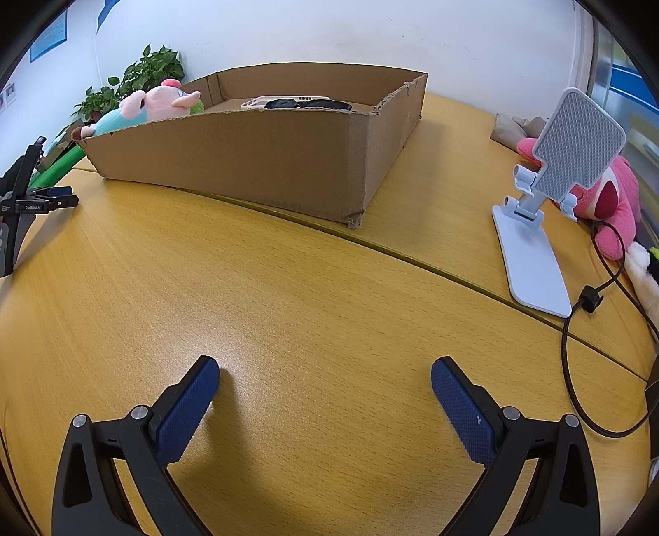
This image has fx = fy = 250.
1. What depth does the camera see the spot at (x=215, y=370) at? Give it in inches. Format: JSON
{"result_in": 4.1}
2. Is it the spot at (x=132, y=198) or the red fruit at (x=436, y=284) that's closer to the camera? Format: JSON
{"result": null}
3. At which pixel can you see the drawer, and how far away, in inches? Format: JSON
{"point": null, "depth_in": null}
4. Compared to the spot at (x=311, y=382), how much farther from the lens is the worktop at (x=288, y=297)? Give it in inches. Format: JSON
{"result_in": 1.1}
